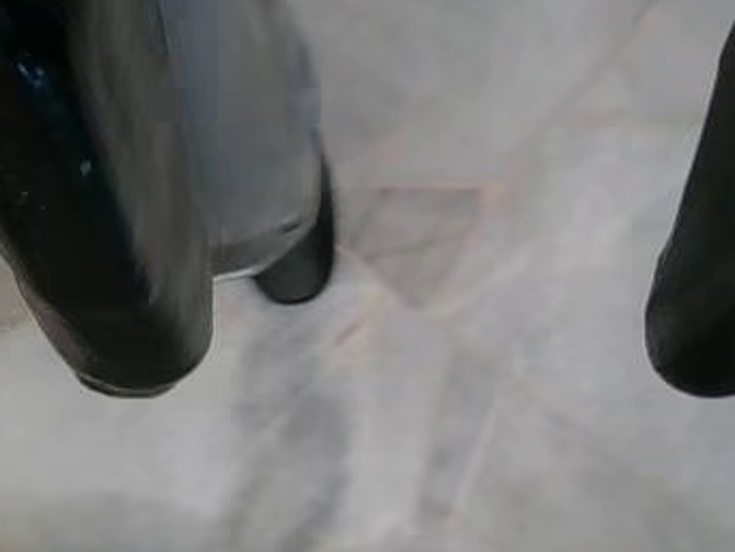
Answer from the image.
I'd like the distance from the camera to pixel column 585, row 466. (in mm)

635

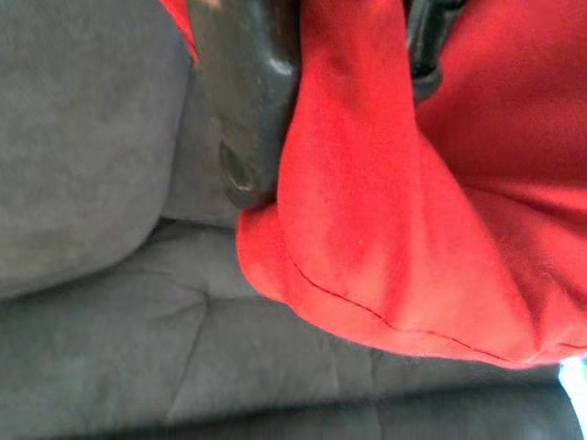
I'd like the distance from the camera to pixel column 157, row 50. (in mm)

302

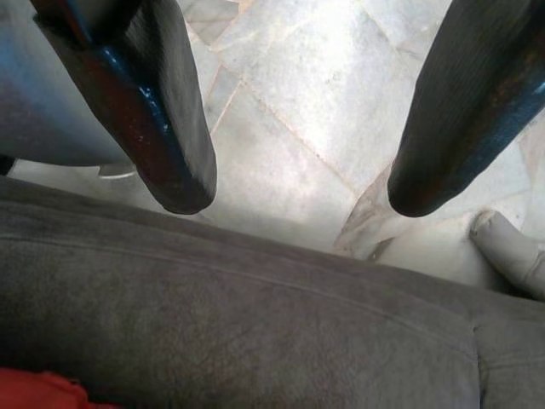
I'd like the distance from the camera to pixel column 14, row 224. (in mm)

227

